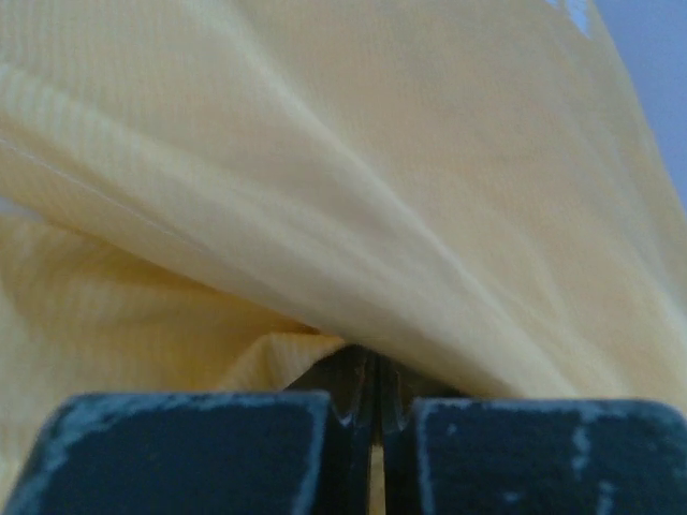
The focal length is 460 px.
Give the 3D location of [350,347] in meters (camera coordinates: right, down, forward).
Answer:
(0.002, 0.020, 0.106)

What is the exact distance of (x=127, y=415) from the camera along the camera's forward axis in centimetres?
3.5

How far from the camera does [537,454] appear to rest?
3.0cm

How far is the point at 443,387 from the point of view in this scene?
0.08 m

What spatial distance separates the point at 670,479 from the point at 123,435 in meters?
0.04

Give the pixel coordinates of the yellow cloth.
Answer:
[356, 193]

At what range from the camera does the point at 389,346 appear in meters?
0.11

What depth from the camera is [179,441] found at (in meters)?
0.03

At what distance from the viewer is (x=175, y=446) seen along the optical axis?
0.03 m

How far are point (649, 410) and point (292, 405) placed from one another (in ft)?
0.09

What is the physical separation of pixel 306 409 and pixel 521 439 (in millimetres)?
16

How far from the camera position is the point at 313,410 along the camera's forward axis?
0.04m

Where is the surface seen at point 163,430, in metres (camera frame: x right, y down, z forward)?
(-0.013, 0.012, 0.034)

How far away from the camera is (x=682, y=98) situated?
1.760 ft
